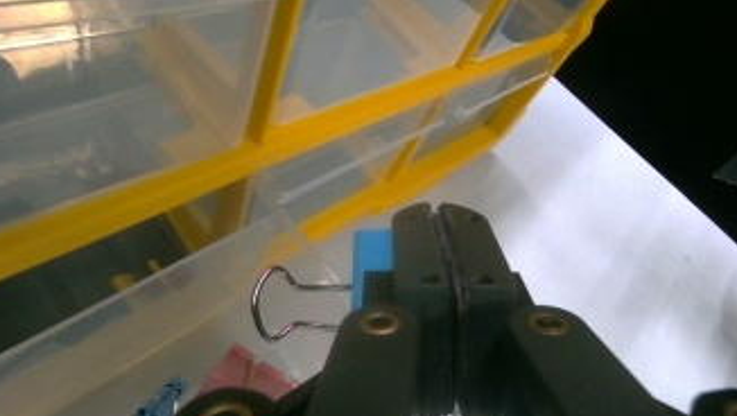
Using depth, how far is the spot at column 224, row 41 from the spot at column 543, row 408 (m)? No need to be exact. Approximately 0.12 meters.
How much more distant than the spot at column 543, row 408 is the spot at column 213, row 331 (m)? No need to be exact. About 0.19 meters.
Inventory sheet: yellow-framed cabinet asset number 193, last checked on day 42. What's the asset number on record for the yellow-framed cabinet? 193
Determine the distance from the drawer located at column 80, row 374 to the spot at column 656, row 326. [m] No need to be exact. Around 0.37 meters.
Estimate depth: the drawer located at column 80, row 374. [m] No need to be exact. It's about 0.18 meters away.
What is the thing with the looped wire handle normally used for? Holding sheets of paper together
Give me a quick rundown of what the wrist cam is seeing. Dark gripper jaws reach in from the bottom, with a blue binder clip at their tips. Behind them is a yellow-framed cabinet with clear drawers, and a see-through drawer at lower left has pinkish-red and blue items in it. It all sits on a white surface, with a black area at the upper right.
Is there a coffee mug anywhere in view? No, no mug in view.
